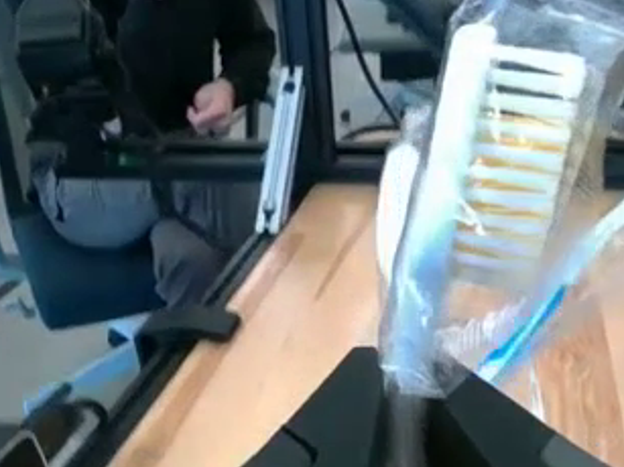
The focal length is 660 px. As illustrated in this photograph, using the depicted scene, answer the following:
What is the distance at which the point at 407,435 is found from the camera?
89mm

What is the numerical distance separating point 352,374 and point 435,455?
0.016 m

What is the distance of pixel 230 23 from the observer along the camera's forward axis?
1172 mm

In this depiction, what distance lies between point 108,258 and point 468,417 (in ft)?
3.859

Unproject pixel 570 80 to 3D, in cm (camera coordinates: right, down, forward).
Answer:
(3.4, -2.0, 8.7)

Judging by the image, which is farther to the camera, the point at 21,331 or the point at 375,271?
the point at 21,331

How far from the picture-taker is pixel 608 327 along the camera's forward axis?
36.7cm

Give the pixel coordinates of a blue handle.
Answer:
(527,329)

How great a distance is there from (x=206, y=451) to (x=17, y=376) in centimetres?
165.6

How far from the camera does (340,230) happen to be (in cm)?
52.2

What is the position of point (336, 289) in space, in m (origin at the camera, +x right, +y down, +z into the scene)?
(0.017, 0.037, 0.437)

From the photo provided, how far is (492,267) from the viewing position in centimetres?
8.9

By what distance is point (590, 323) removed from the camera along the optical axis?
373 mm

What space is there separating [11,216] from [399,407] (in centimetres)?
139.7

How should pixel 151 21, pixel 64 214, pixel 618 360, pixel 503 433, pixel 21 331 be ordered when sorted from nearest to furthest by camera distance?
pixel 503 433 → pixel 618 360 → pixel 151 21 → pixel 64 214 → pixel 21 331

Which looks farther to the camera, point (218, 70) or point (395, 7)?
point (218, 70)

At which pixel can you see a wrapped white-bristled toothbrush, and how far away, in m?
(466, 179), 0.089 m

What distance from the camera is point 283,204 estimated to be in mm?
540

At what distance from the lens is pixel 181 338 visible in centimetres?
39.5
